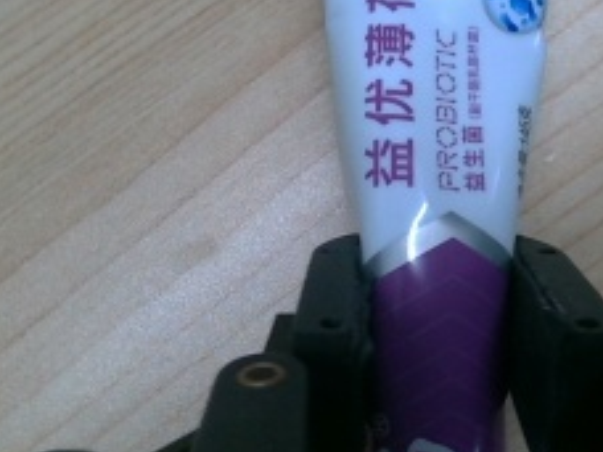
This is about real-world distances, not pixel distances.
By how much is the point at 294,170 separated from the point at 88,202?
43 mm

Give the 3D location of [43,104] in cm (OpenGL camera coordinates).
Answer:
(-5.3, 2.5, -12.7)

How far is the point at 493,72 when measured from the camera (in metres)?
0.09

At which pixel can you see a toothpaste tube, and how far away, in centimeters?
(445, 104), 8.7 centimeters

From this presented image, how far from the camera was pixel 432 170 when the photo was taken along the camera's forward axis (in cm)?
8.6

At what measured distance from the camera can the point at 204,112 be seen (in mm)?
122

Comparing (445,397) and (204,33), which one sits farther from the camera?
(204,33)

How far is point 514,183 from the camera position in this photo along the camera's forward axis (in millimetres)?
86

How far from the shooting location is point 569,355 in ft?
0.22

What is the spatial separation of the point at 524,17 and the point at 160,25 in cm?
7.4

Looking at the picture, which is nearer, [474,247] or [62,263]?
[474,247]

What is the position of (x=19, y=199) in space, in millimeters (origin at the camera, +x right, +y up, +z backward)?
(-57, 5, -126)

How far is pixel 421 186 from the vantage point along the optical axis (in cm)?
8.6

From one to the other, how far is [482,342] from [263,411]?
36 mm

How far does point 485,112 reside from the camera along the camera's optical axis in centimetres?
8.6

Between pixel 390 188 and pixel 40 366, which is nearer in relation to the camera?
pixel 390 188

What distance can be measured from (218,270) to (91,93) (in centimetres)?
4.5

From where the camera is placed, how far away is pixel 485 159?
8.5cm
